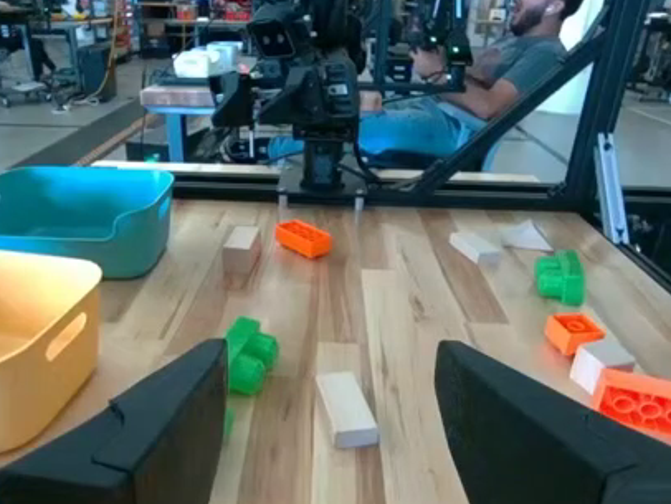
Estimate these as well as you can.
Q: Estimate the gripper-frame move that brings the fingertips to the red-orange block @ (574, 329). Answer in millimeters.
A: In the tool frame, the offset from the fingertips to the red-orange block @ (574, 329) is 222 millimeters to the right, 139 millimeters down and 305 millimeters forward.
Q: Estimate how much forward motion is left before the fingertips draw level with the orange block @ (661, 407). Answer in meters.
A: The axial distance from the jaws to the orange block @ (661, 407) is 0.213 meters.
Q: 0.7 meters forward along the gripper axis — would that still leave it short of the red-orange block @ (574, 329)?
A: No
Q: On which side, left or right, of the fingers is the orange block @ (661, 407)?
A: To line up with the orange block @ (661, 407), the gripper must shift right.
